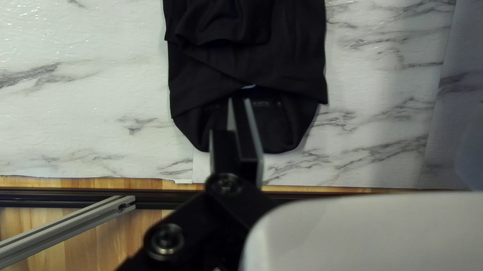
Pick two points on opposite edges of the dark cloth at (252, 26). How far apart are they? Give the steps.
Actual size ≈ 18.6 cm
Endpoints: (166, 30), (325, 23)
Apparent size = √((325 - 166)² + (30 - 23)²) = 159 px
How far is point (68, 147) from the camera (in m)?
0.509
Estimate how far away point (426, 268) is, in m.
0.065
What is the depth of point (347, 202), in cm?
7.9
